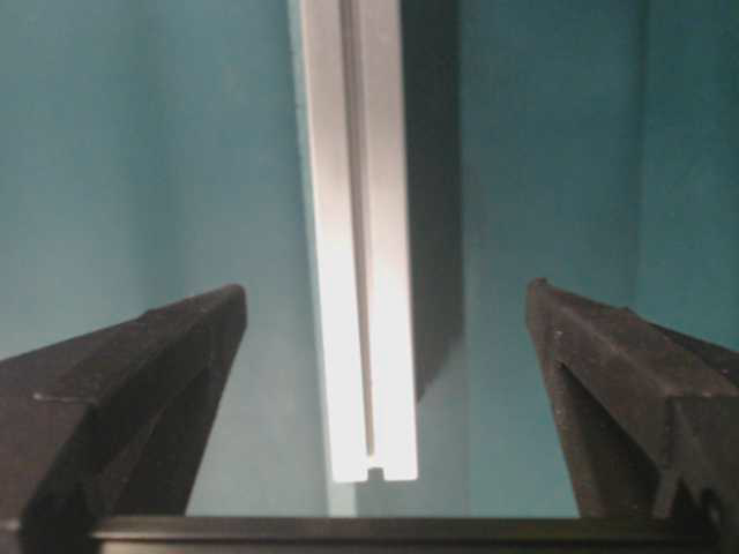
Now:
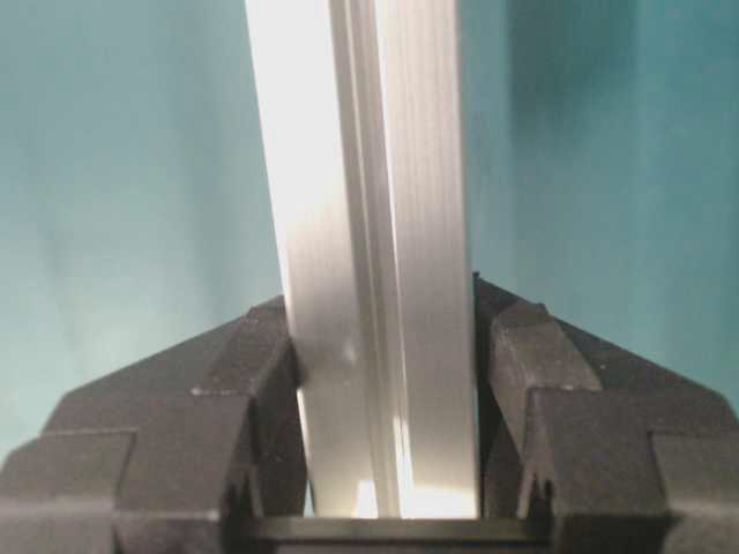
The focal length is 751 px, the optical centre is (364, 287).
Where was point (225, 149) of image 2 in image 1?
[184, 206]
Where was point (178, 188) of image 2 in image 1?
[127, 250]
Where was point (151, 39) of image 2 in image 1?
[102, 77]
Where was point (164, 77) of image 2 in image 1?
[115, 121]
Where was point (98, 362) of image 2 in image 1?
hidden
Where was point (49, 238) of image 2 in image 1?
out of view
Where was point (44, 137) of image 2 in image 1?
out of view
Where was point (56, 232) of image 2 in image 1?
out of view
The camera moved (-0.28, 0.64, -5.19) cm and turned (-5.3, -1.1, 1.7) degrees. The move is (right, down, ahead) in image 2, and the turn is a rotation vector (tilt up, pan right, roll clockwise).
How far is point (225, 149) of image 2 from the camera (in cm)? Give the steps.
In image 1: (184, 206)
Lens distortion: small
Without the rotation = (184, 206) rotated by (5.3, 1.1, -1.7) degrees = (193, 141)
Disparity in x = 193 - 225 = -32 px
Pixels from centre = 193 - 364 = -171 px
Depth = (focal length * move right - pixels from centre * move ahead) / disparity = (751 * (-0.28) - (-171) * (-5.19)) / (-32) = (-210.28 - 887.49) / (-32) = -1097.77 / (-32) = 34.3 cm
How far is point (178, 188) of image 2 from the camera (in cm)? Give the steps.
In image 1: (127, 250)
Lens distortion: small
Without the rotation = (127, 250) rotated by (5.3, 1.1, -1.7) degrees = (139, 187)
Disparity in x = 139 - 178 = -39 px
Pixels from centre = 139 - 364 = -225 px
Depth = (focal length * move right - pixels from centre * move ahead) / disparity = (751 * (-0.28) - (-225) * (-5.19)) / (-39) = (-210.28 - 1167.75) / (-39) = -1378.03 / (-39) = 35.3 cm
